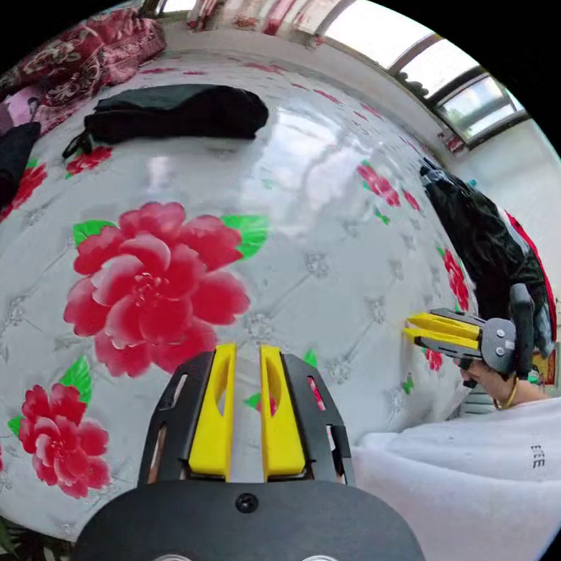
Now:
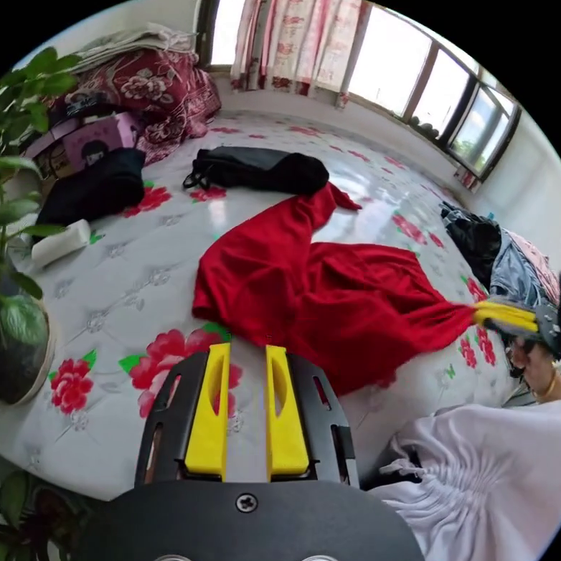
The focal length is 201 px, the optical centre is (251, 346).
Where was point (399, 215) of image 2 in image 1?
[367, 166]
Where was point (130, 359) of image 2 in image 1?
[15, 423]
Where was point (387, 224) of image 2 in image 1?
[350, 177]
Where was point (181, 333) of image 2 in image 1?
[44, 391]
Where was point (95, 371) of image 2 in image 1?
out of view
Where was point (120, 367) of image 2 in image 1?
[11, 431]
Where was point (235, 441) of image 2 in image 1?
hidden
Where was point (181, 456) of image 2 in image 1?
on the gripper
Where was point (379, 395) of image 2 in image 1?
hidden
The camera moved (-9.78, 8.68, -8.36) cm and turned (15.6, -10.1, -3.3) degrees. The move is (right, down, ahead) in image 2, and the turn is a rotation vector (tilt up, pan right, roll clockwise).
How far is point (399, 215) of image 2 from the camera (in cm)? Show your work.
Match in image 1: (367, 166)
Lens distortion: too large to triangulate
Estimated depth ≈ 43.6 cm
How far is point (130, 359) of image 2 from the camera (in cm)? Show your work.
Match in image 1: (15, 423)
Lens distortion: too large to triangulate
Estimated depth ≈ 21.3 cm
